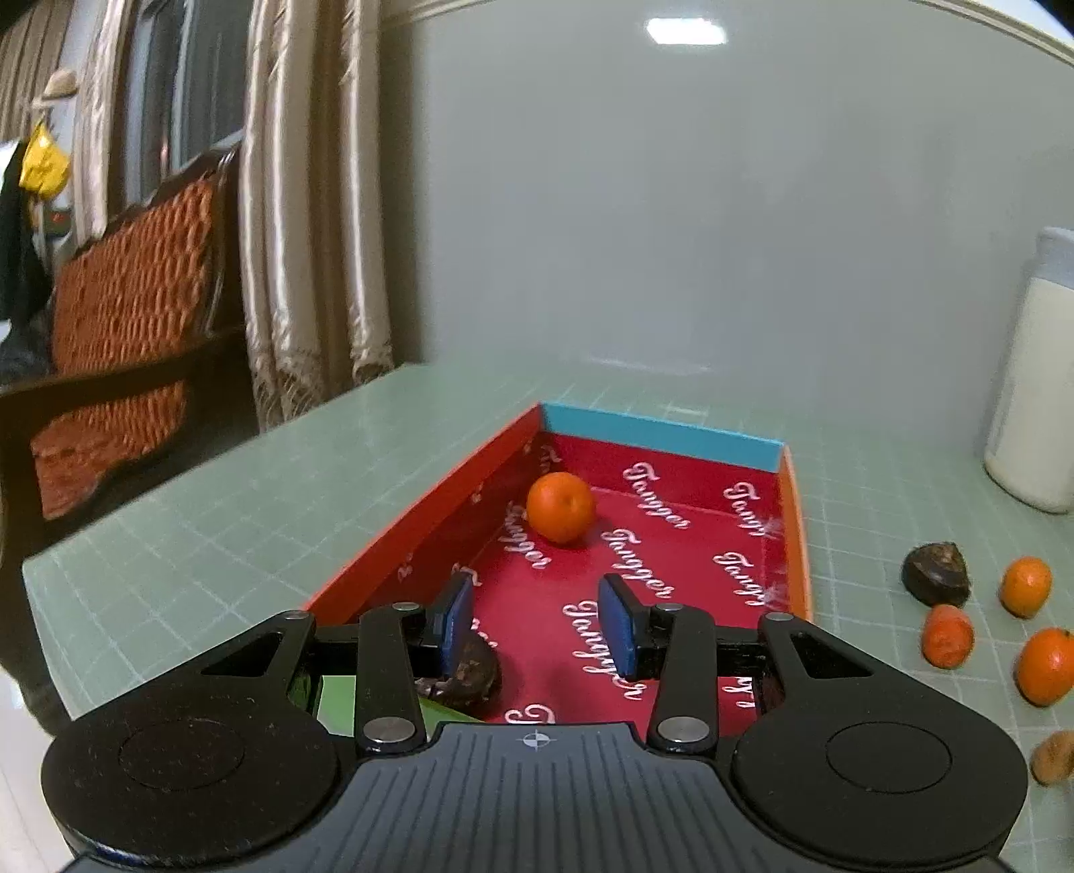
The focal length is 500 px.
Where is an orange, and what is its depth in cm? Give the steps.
Pixel: (560, 506)
Edges: (560, 471), (560, 545)
Size in pixels = 545 − 471 = 74 px
Real size ≈ 4.1 cm
Depth = focal length × real size ÷ size in pixels = 500 × 4.1 ÷ 74 = 27.7 cm
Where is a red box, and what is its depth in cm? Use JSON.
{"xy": [795, 537], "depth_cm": 20.3}
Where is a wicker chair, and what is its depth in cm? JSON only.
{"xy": [127, 335], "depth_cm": 77.2}
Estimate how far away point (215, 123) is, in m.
0.93
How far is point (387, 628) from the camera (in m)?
0.09
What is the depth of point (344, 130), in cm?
51.7
